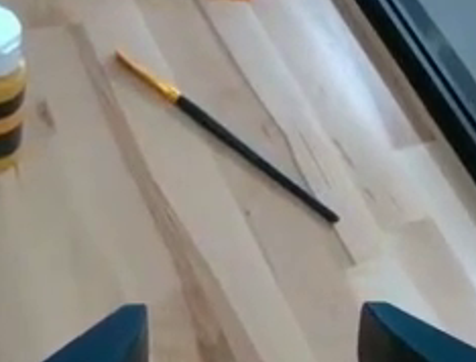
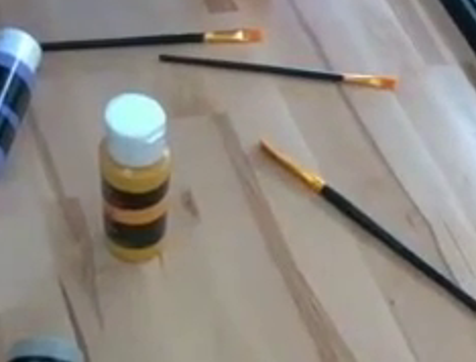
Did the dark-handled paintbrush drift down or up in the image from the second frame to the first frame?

up

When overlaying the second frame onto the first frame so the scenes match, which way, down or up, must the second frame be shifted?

up

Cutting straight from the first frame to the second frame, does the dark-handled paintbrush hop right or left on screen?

right

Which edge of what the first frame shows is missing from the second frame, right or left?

right

